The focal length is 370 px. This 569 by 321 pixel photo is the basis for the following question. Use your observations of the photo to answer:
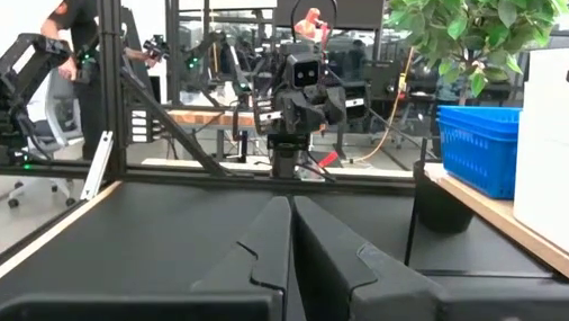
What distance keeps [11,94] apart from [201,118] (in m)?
1.125

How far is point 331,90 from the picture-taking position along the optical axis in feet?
1.847

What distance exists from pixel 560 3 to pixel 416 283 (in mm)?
610

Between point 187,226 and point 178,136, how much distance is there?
0.260 metres

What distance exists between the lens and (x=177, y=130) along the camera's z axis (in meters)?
0.769

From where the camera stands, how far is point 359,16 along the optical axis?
16.237 feet

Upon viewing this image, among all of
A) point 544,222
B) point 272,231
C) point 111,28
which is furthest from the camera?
point 111,28

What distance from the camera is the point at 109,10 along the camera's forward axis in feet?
2.240

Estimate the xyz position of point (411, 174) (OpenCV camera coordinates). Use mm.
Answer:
(296, 31, 879)

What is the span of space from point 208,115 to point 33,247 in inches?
54.62

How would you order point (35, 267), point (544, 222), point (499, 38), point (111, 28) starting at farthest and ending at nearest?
1. point (111, 28)
2. point (499, 38)
3. point (35, 267)
4. point (544, 222)

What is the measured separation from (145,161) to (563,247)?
834mm

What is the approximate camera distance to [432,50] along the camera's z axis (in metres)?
0.579

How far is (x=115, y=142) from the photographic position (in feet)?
2.459

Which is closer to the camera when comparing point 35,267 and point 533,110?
point 533,110

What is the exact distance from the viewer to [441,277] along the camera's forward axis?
0.476 meters

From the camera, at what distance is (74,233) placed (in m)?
0.530

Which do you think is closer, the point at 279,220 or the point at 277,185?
the point at 279,220

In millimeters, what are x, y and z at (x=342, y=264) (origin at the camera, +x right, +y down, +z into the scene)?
(11, 19, 68)

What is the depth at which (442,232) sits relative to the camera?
60.9 centimetres

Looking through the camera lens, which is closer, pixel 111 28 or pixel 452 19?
pixel 452 19

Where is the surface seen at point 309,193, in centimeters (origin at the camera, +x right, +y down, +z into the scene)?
(5.1, 6.7, 76.5)

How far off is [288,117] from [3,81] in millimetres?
585
